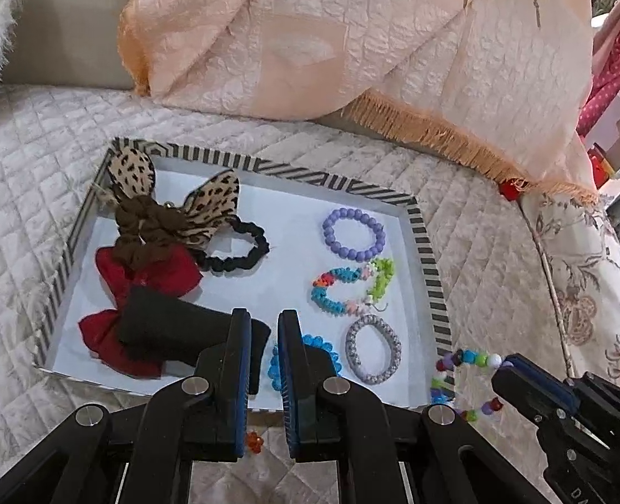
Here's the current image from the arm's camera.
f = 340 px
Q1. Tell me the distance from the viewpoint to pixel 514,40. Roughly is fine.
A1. That's 36 centimetres.

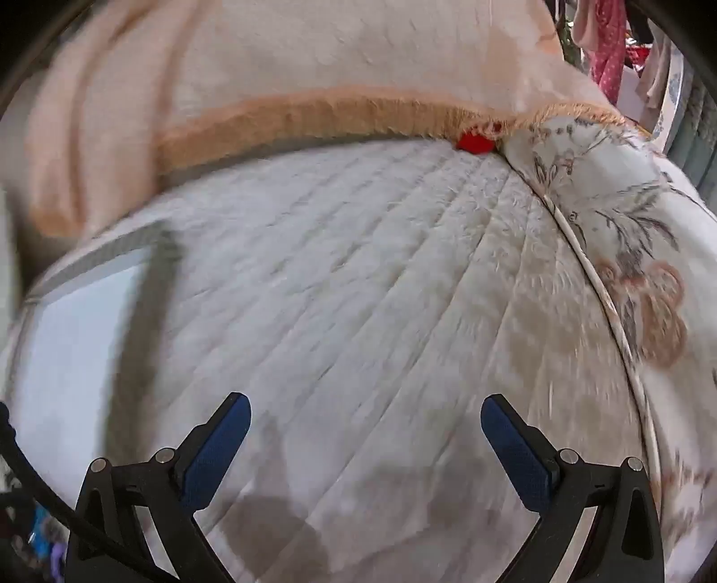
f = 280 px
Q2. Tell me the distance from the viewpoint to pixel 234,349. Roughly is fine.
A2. That's 15 centimetres.

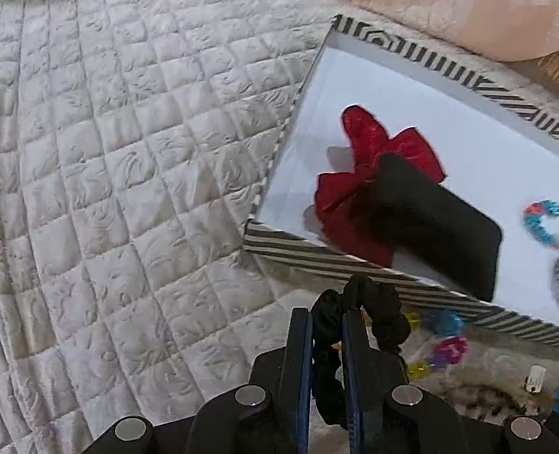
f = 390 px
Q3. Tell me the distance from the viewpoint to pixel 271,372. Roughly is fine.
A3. That's 9 centimetres.

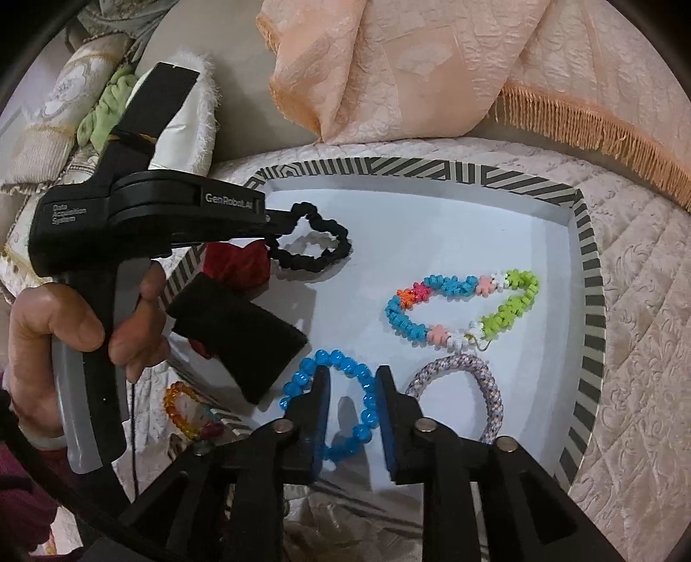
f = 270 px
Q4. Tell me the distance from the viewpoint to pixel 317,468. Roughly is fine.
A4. That's 7 centimetres.

